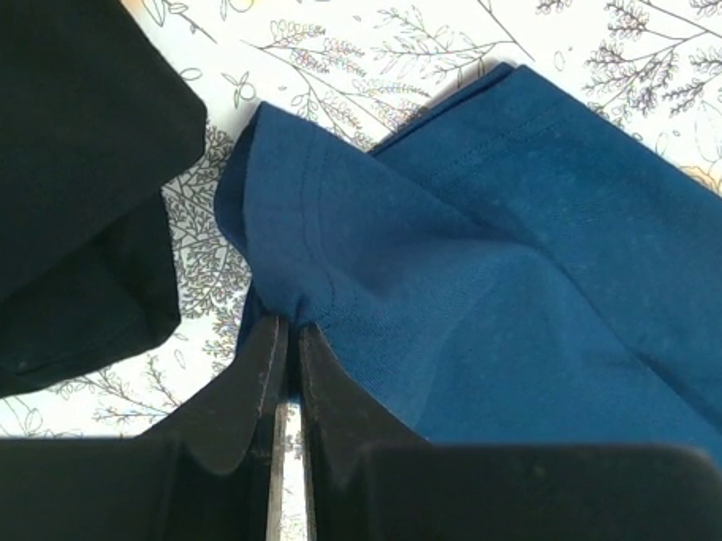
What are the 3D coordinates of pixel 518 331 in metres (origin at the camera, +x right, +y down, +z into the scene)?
(0.061, 0.024, 0.251)

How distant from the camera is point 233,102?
212 mm

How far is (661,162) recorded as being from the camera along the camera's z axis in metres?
0.252

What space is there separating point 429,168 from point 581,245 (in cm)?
7.3

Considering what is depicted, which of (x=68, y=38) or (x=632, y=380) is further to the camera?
(x=632, y=380)

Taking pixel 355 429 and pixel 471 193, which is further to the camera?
pixel 471 193

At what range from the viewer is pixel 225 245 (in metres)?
0.229

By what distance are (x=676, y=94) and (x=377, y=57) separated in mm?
118

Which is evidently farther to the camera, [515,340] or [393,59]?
[515,340]

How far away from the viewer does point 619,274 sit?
0.876 feet

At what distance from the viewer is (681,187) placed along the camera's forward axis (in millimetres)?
258

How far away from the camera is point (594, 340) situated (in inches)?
10.60

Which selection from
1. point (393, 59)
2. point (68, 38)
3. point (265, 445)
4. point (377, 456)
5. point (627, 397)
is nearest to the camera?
point (377, 456)

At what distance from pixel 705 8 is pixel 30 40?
0.766ft

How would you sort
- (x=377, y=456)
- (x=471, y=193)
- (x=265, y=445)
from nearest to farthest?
(x=377, y=456), (x=265, y=445), (x=471, y=193)

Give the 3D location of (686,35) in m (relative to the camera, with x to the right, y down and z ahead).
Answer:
(0.120, -0.087, 0.240)

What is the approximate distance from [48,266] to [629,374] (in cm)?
23.4

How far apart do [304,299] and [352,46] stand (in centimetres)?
10.1

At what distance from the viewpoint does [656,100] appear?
0.246 m

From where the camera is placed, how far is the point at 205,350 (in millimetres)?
242

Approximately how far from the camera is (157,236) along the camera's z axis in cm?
21.7

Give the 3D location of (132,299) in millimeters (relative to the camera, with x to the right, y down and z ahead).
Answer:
(-78, 10, 206)

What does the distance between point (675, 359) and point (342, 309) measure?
18.0cm
